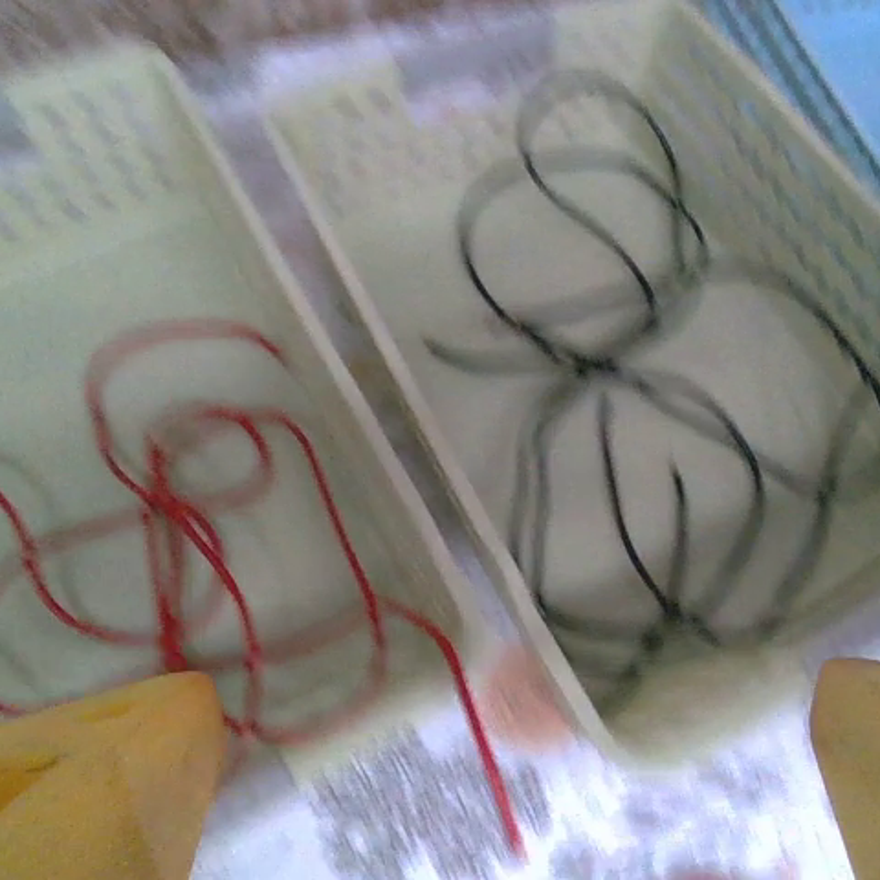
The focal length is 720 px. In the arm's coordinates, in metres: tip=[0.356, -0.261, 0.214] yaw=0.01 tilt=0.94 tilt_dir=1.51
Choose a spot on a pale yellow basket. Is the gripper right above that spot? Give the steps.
Pale yellow basket: pixel (387, 145)
Where the gripper would land: (466, 775)
Offset right in the image ≈ -0.041 m
Offset up in the image ≈ 0.266 m
Image right, in the arm's axes = (cos(yaw), sin(yaw)) = (cos(0.01), sin(0.01)) = (1.000, 0.010)
Image up, in the arm's axes = (-sin(yaw), cos(yaw)) = (-0.010, 1.000)
Move = offset right · image right + offset up · image up = -0.041 · (1.000, 0.010) + 0.266 · (-0.010, 1.000) = (-0.044, 0.266) m
New position = tip + move = (0.356, -0.261) + (-0.044, 0.266) = (0.312, 0.005) m
Length of the move = √((-0.044)² + 0.266²) = 0.270 m
Lined up (within 0.02 m)? 0.270 ≥ 0.02, so no
